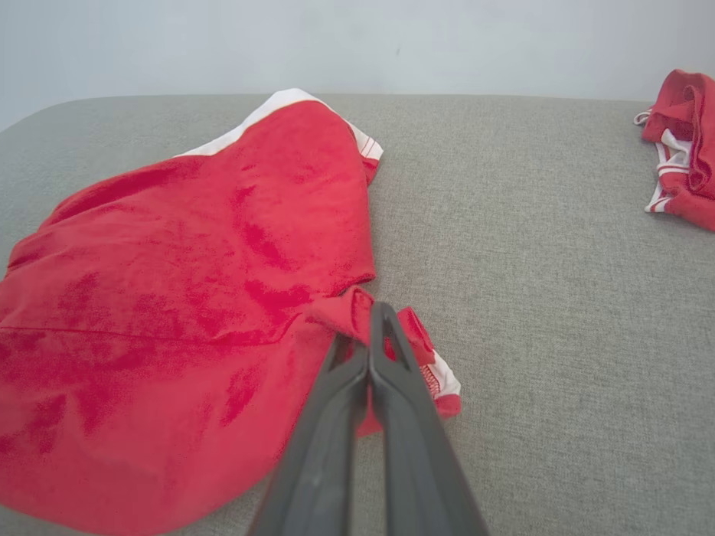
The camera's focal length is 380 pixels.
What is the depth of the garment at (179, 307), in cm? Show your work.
Actual span ~ 28.8 cm
Opposite edges: (26, 513), (329, 108)
Span in pixels = sqrt((329 - 26)**2 + (513 - 108)**2) = 506 px
Distance from the camera = focal length * actual span / span in pixels = 380 * 28.8 / 506 = 21.6 cm
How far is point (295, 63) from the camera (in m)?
0.57
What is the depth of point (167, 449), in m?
0.17
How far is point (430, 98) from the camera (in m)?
0.40
